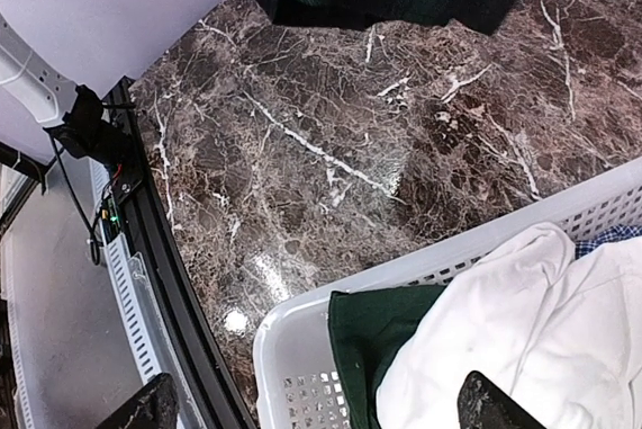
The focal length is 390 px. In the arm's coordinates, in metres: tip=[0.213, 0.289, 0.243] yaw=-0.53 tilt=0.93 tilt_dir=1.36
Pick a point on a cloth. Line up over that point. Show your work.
Cloth: at (560, 330)
Going straight down, the gripper lands at: (416, 372)
Offset right in the image ~ 0.098 m
Offset up in the image ~ 0.017 m
Image right, in the arm's axes = (cos(yaw), sin(yaw)) = (cos(-0.53), sin(-0.53)) = (0.863, -0.506)
Image up, in the arm's axes = (-sin(yaw), cos(yaw)) = (0.506, 0.863)
Move = offset right * image right + offset up * image up = 0.098 * (0.863, -0.506) + 0.017 * (0.506, 0.863) = (0.093, -0.035) m
Target = tip + move = (0.213, 0.289) + (0.093, -0.035) = (0.306, 0.254) m
Length of the move = sqrt(0.093**2 + (-0.035)**2) = 0.099 m
Lined up before moving (within 0.02 m)? 0.099 >= 0.02, so no
